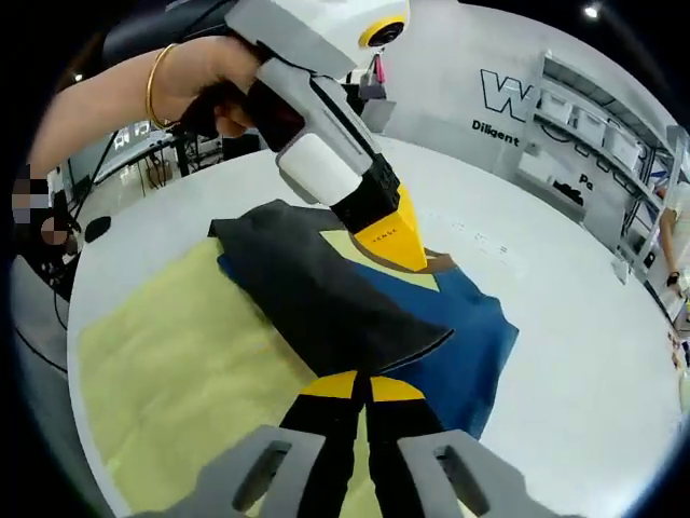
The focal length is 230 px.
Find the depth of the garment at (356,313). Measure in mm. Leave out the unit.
178
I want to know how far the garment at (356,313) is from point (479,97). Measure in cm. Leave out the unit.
260.7
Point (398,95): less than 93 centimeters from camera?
no
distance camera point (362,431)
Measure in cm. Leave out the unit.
12.4
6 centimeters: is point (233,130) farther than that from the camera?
yes
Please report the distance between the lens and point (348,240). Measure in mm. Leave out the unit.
270
